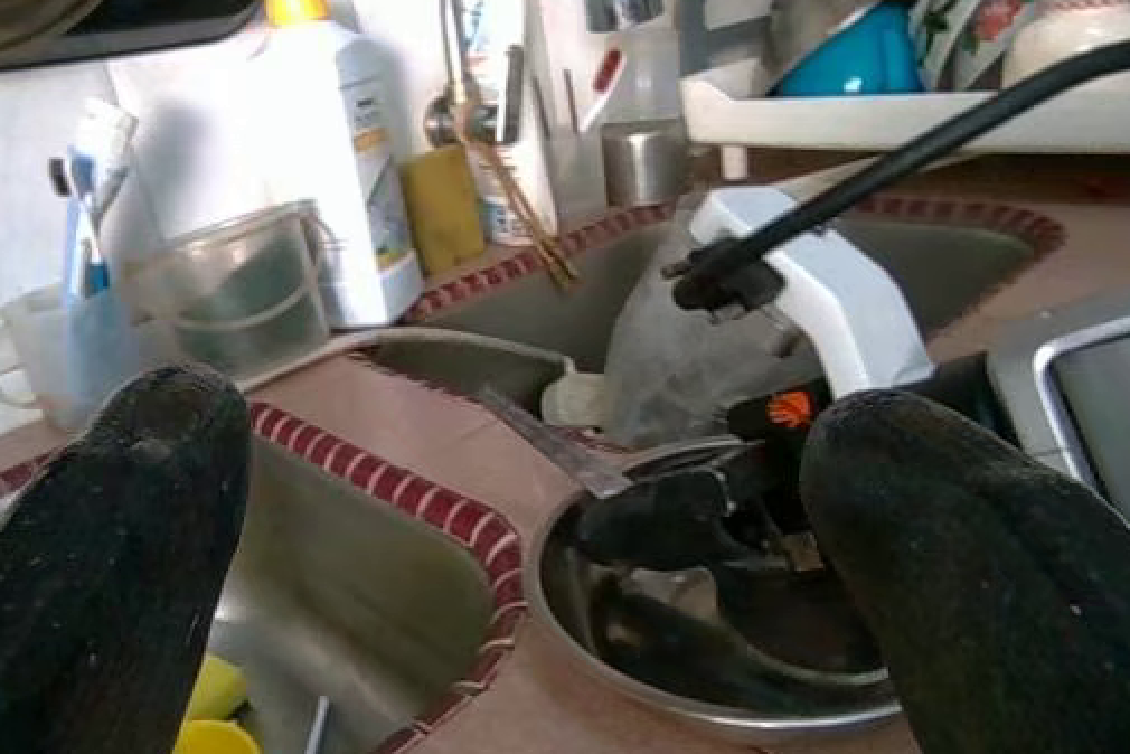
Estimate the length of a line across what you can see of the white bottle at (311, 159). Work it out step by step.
Real size ≈ 8.3 cm
Edges: (268, 167), (389, 146)
Size in pixels = sqrt((389 - 268)^2 + (167 - 146)^2) = 123 px
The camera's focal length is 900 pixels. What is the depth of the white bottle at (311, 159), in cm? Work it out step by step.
Distance = focal length * real size / size in pixels = 900 * 8.3 / 123 = 60.7 cm
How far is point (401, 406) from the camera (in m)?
0.50
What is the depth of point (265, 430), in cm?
51.9
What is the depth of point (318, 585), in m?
0.52
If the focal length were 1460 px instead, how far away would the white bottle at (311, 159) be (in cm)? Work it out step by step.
Distance = focal length * real size / size in pixels = 1460 * 8.3 / 123 = 98.5 cm
